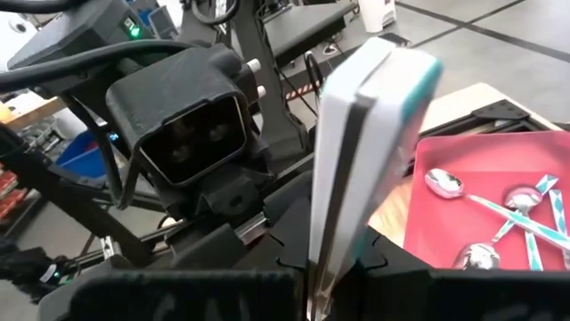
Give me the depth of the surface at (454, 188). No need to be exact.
Roughly 42 centimetres
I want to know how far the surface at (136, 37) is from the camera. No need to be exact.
Roughly 16 centimetres
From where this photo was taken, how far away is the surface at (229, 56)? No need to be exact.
Roughly 13 centimetres
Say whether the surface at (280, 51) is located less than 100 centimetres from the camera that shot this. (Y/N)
Y
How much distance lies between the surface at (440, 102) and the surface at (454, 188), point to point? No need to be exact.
Roughly 26 centimetres
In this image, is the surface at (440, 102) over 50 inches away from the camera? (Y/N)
N
